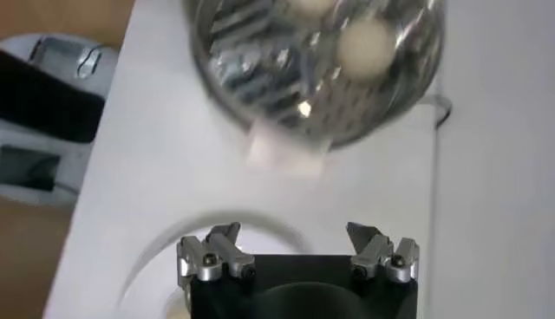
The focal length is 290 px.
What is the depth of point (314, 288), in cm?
13.7
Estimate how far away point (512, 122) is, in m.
0.600
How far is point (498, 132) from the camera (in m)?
0.589
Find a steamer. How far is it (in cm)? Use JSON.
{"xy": [261, 79], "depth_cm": 35.4}
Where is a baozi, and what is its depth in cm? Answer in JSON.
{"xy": [364, 48], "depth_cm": 34.9}
